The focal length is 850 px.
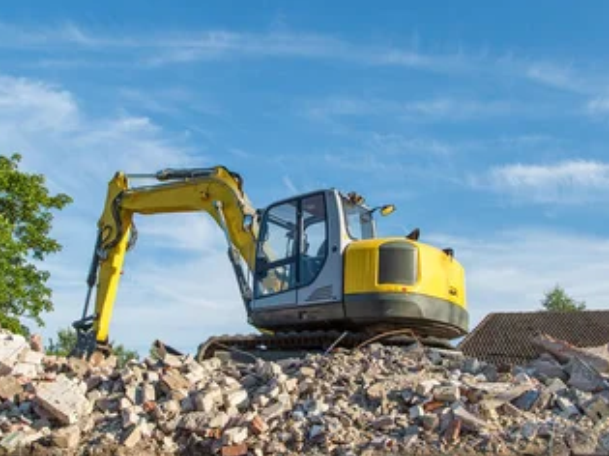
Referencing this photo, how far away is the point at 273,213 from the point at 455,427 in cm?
498

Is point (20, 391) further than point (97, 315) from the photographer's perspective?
No

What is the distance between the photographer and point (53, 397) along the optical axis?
8757 millimetres

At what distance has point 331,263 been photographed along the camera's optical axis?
36.8 feet

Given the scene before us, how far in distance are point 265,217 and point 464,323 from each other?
127 inches

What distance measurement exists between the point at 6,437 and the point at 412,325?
213 inches

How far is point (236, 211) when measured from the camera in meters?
12.6

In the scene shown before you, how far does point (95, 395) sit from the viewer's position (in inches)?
364

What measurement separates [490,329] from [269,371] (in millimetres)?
17418

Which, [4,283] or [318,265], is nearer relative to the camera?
[318,265]

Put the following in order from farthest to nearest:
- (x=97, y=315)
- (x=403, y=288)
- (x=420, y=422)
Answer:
(x=97, y=315)
(x=403, y=288)
(x=420, y=422)

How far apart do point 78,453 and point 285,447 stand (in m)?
2.02

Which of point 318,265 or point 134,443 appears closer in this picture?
point 134,443

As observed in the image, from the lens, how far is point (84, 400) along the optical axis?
900cm

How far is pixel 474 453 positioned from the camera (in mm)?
7433

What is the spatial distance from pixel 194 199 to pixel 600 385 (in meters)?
6.84

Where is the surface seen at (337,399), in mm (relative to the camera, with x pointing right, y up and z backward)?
(336, -1762, -8689)

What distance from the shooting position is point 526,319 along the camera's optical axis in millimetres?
26747

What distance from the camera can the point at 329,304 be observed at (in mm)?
11114

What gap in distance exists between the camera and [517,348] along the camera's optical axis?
77.3 ft

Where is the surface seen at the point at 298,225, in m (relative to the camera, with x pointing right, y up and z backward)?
(-0.08, 0.04, -11.56)

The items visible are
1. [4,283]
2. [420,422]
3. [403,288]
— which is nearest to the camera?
[420,422]

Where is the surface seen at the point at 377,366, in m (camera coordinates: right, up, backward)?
(0.84, -1.59, -9.73)
